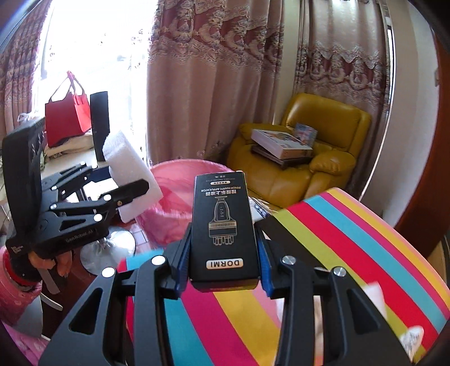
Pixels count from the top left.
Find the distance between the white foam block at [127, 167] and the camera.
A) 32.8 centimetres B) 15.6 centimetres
B)
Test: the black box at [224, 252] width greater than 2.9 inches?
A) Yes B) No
B)
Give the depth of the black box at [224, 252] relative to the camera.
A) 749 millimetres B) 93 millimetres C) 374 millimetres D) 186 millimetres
B)
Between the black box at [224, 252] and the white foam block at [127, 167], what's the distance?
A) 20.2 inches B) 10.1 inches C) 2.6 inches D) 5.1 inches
D)
